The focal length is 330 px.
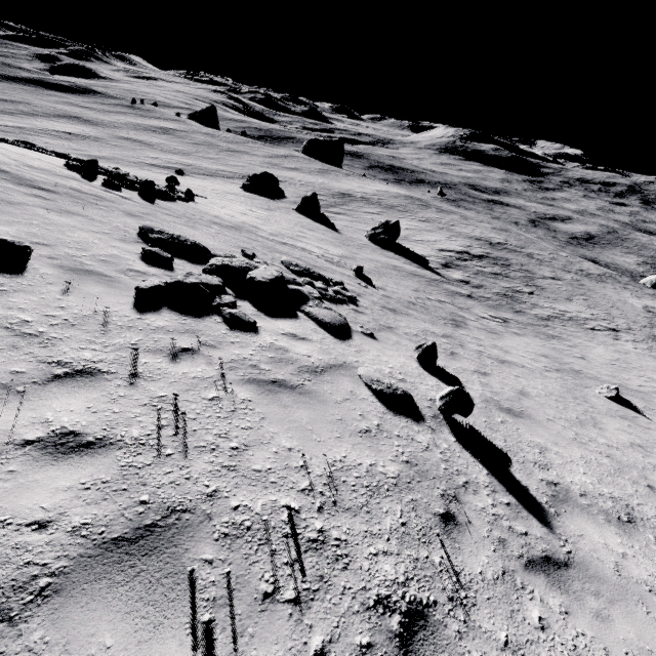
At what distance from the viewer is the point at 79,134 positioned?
168 feet

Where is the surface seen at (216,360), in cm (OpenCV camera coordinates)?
(-167, 49, 493)

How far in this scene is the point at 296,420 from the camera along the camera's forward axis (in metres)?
4.34

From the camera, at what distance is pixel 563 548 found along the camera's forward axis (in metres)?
4.25

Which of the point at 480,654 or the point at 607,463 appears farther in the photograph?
the point at 607,463

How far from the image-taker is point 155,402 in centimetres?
373

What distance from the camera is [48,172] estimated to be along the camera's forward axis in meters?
11.7

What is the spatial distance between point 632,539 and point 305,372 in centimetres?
556

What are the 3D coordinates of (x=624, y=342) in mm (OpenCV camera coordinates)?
(18687, 936, 20656)

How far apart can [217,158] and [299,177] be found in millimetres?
15899

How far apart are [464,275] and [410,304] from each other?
13.2 meters

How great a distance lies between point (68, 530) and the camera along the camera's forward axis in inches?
91.7

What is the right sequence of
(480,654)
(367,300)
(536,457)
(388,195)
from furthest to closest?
1. (388,195)
2. (367,300)
3. (536,457)
4. (480,654)

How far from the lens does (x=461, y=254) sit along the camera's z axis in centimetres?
3131

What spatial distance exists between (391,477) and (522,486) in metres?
2.58

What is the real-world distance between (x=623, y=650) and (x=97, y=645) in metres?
4.58

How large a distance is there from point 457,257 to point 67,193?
28179mm

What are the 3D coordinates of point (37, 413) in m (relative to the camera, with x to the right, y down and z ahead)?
(-2.73, 0.80, 3.08)

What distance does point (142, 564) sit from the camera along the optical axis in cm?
232

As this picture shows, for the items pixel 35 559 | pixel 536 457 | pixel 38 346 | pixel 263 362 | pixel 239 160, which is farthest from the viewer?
pixel 239 160

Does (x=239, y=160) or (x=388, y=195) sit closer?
(x=388, y=195)

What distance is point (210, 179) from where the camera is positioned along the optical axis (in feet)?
135

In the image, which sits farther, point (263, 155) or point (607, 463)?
point (263, 155)
